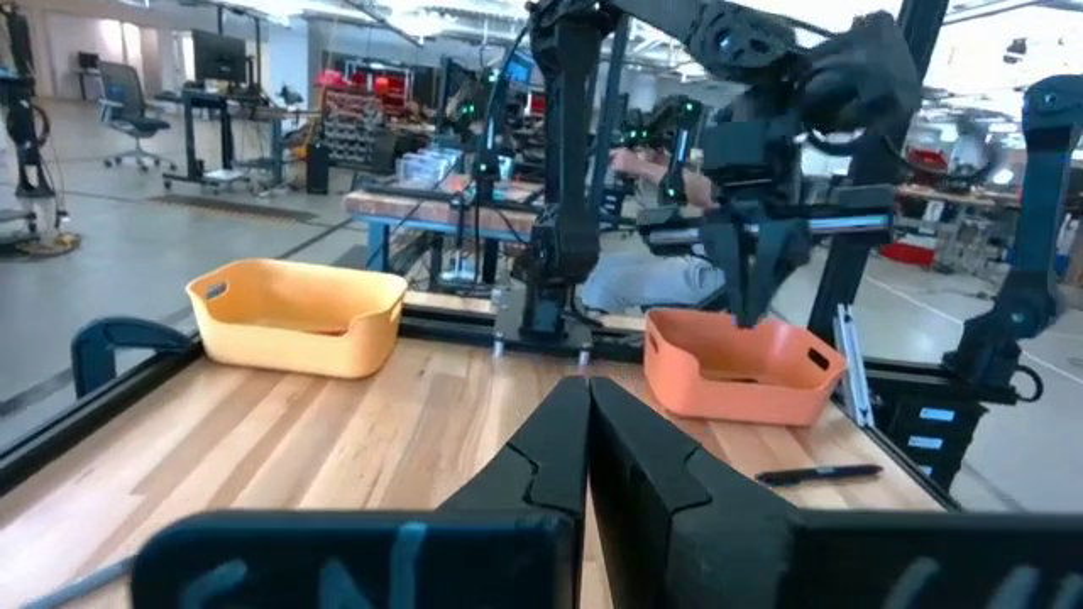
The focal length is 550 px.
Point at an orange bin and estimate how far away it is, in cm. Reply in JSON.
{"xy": [780, 364], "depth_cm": 66.9}
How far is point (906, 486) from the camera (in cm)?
51.0
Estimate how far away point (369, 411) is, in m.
0.515
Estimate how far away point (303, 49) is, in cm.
438.7
